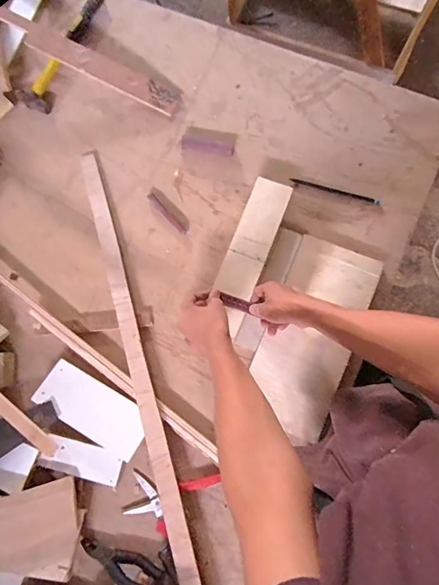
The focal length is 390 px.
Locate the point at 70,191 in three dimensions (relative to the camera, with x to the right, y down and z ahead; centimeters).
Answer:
(-28.1, -18.9, 73.5)

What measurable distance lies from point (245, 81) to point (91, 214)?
0.384 m

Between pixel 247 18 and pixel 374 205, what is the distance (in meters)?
1.218

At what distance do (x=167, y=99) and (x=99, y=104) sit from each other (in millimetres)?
132

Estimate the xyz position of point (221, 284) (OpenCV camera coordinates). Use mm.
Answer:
(3, -13, 671)

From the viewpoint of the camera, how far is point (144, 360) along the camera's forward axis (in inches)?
26.10

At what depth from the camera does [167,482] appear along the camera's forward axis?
0.621m

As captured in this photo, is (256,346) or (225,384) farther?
(256,346)

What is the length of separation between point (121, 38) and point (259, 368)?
0.690 meters

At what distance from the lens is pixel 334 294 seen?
2.191ft

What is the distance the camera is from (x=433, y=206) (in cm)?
136.5

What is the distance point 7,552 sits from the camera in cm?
59.6

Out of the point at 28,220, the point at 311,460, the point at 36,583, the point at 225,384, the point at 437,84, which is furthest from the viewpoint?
the point at 437,84

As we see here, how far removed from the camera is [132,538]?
2.089 feet

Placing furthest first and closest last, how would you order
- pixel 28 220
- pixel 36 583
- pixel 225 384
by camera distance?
pixel 28 220 → pixel 36 583 → pixel 225 384

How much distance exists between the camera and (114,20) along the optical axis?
30.58 inches

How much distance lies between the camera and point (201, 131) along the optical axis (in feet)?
2.418

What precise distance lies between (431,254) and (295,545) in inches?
51.78

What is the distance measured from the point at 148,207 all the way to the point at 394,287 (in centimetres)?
98.7

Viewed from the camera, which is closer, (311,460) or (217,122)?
(311,460)

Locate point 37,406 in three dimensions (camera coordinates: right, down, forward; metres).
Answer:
(-0.311, 0.195, 0.667)

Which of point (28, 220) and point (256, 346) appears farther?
point (28, 220)

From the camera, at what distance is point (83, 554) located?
0.624 m
